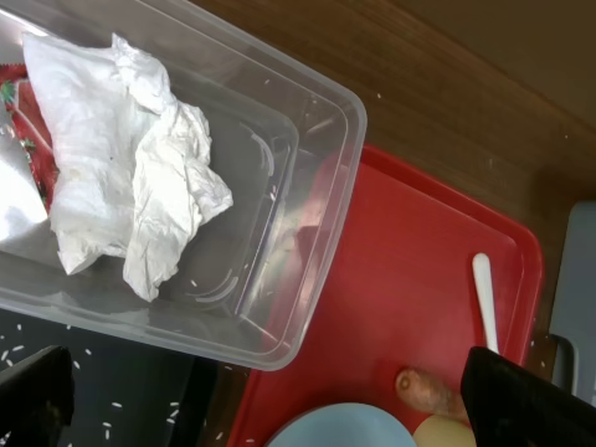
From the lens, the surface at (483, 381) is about 8.9 centimeters away.
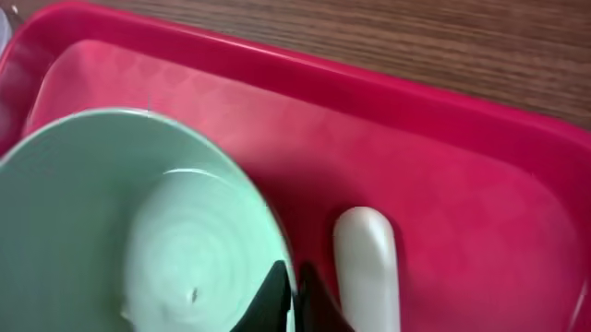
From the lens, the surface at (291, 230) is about 12.3 centimeters away.
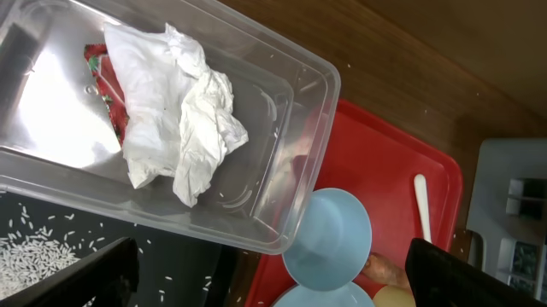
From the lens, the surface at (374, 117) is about 39.3 centimeters away.
